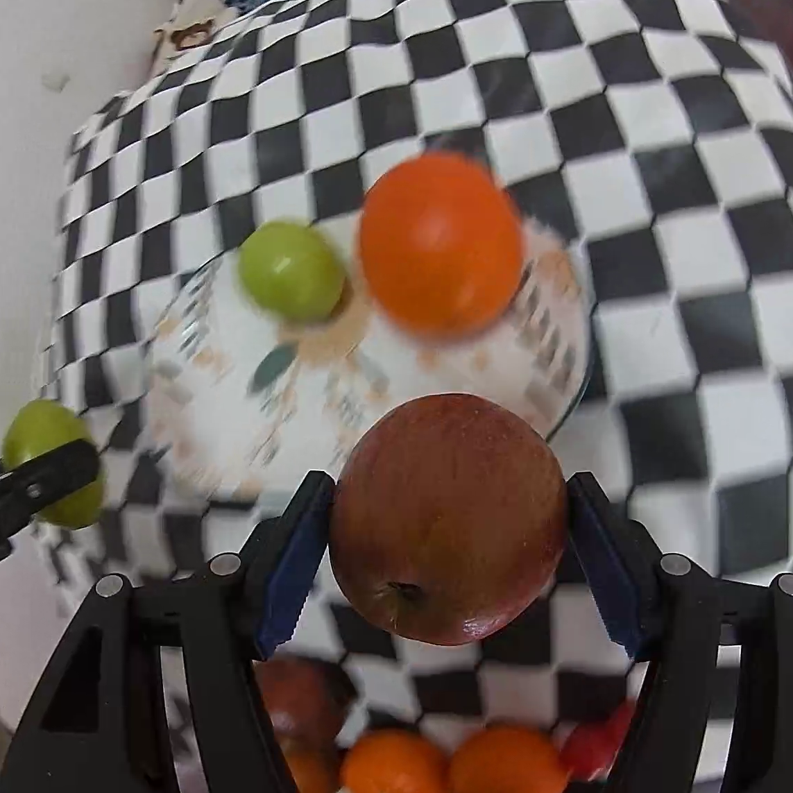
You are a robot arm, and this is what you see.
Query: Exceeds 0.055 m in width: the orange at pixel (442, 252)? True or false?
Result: True
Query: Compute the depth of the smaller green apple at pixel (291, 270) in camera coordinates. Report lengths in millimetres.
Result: ~196 mm
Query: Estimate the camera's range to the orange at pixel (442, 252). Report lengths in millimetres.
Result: ~160 mm
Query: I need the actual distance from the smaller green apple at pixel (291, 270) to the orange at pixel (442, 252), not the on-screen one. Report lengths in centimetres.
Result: ~8.2 cm
